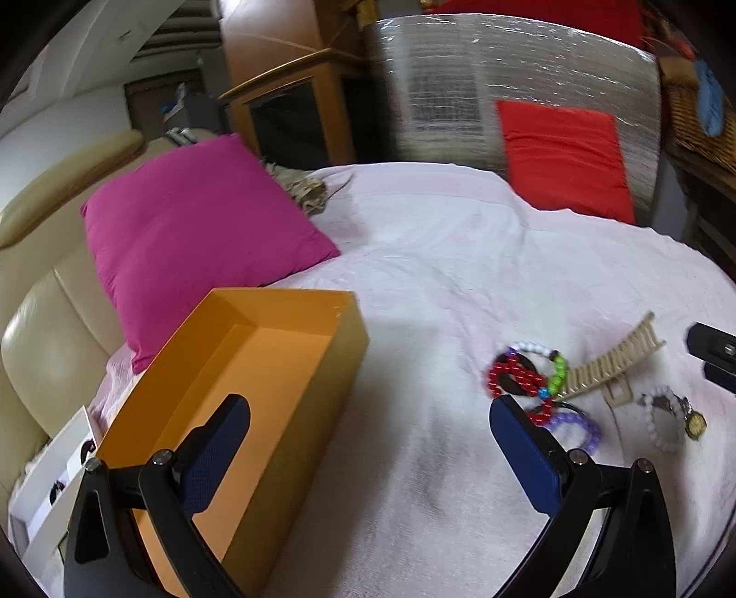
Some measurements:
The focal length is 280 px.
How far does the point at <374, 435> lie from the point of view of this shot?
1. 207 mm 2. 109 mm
1
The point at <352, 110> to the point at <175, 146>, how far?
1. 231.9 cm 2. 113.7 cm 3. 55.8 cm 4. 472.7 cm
3
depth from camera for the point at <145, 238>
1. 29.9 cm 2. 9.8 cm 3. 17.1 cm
1
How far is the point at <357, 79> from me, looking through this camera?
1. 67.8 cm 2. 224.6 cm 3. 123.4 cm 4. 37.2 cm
1
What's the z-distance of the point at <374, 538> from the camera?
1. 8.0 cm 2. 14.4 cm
2
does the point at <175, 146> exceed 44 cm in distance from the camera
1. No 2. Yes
2
